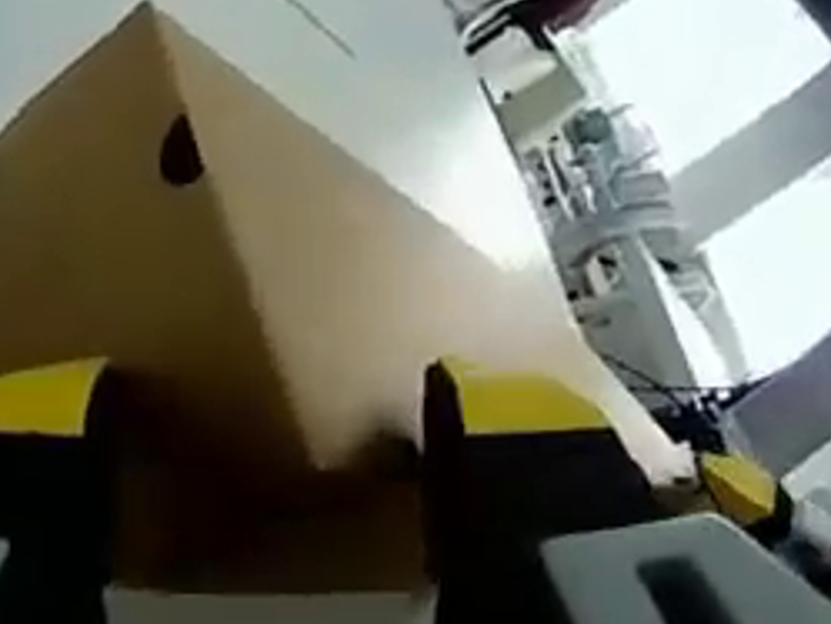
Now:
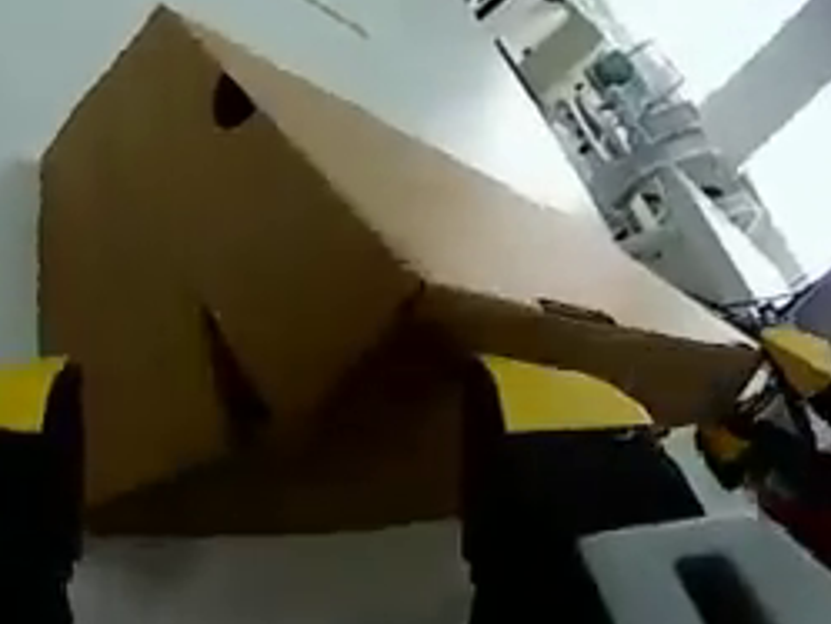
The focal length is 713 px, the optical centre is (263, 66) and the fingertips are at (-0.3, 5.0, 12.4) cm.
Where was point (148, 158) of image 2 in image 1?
[104, 174]
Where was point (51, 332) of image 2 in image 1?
out of view
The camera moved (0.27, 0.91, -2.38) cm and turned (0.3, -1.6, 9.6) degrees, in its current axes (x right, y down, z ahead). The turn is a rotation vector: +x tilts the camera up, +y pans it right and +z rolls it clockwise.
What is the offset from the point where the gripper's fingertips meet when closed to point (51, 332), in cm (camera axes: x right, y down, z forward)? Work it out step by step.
In image 1: out of view, so can't triangulate
Estimated depth ≈ 21.6 cm
Right of the camera ≈ -7.0 cm
Down from the camera ≈ 8.8 cm
From the fingertips = (right, down, depth) - fingertips = (-7.0, 8.8, 21.6) - (-0.3, 5.0, 12.4) = (-6.7, 3.8, 9.2) cm
Would the fingertips close on that exact spot? no
